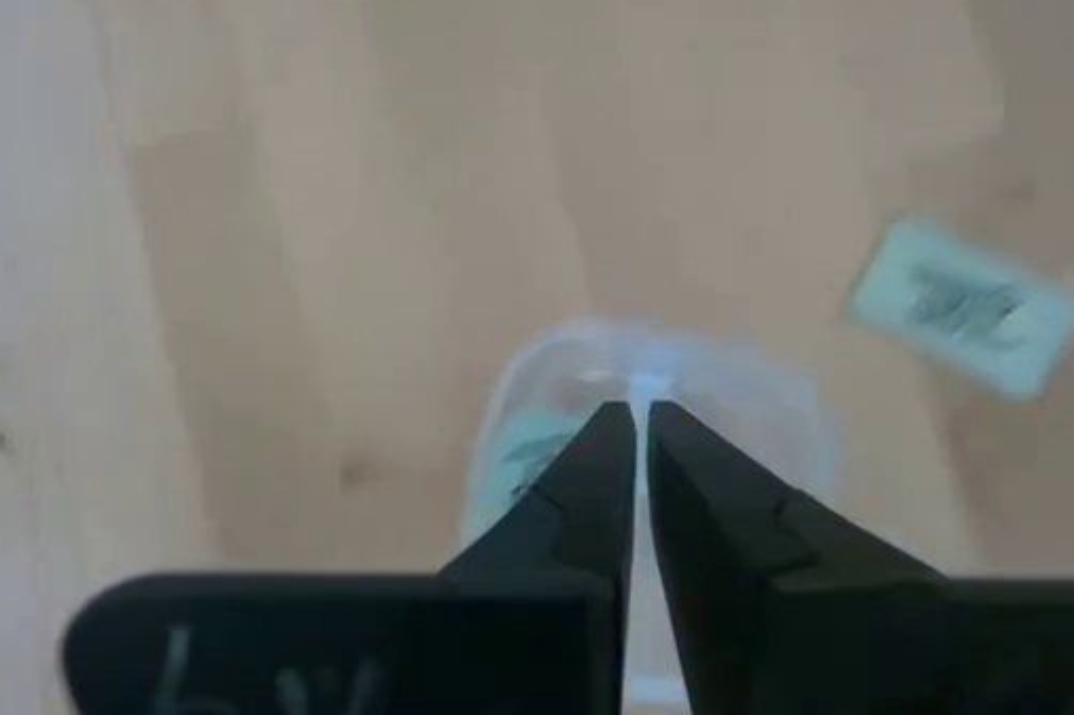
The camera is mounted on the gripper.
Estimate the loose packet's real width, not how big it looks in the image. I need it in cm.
about 3.8 centimetres

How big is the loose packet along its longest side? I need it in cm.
about 6.8 centimetres

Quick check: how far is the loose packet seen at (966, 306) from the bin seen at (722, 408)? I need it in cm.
about 8.5 centimetres

